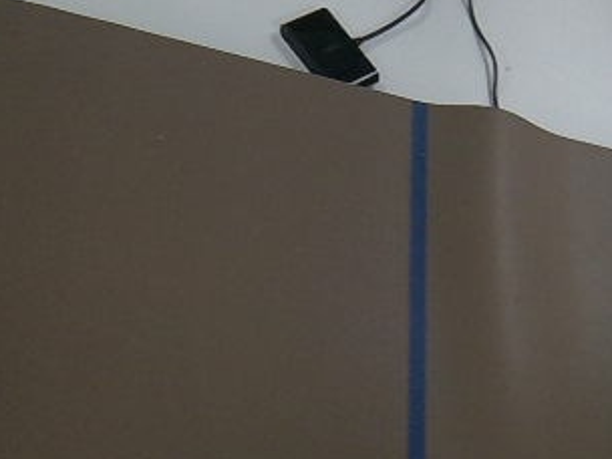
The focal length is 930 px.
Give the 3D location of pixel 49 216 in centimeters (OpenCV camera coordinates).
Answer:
(-13.6, -0.6, 51.1)

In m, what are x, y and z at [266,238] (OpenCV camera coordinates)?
(-0.022, 0.005, 0.535)

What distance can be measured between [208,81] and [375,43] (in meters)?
0.209

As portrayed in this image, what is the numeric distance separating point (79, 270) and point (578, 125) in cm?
44.4

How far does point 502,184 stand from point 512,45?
0.230 m

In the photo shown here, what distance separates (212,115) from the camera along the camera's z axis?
56.6cm

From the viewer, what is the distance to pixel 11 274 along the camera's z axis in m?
0.491

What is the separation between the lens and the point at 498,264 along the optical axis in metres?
0.565

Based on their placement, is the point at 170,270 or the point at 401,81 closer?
the point at 170,270

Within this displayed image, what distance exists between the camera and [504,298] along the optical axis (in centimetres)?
55.4

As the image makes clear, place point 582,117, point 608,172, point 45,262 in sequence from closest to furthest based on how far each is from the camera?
point 45,262
point 608,172
point 582,117

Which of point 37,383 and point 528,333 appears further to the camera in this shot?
point 528,333

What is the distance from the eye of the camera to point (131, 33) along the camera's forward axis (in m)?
0.580

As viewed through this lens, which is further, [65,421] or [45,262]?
[45,262]

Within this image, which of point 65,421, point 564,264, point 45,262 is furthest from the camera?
point 564,264

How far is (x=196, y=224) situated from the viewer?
529mm

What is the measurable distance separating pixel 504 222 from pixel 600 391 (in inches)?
4.73

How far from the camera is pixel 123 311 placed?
1.625 feet

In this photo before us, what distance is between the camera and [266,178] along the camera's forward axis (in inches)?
21.84

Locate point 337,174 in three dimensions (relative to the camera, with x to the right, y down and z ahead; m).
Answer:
(0.019, -0.033, 0.567)

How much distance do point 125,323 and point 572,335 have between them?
26.3 cm

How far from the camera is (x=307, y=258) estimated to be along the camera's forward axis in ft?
1.757

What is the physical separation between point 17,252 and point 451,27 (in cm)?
42.4
